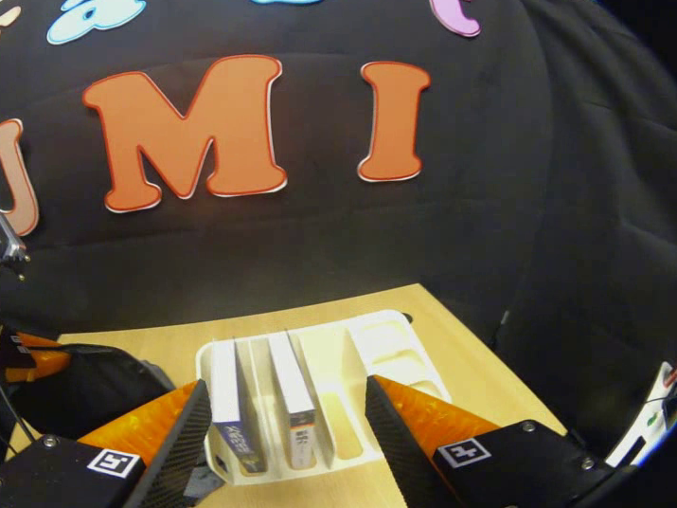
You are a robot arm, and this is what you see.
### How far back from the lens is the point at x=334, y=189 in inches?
24.8 inches.

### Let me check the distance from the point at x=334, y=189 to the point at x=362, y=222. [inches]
4.9 inches.

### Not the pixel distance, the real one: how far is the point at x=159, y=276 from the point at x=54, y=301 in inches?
13.5 inches.

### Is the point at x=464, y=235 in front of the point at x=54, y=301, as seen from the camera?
No.

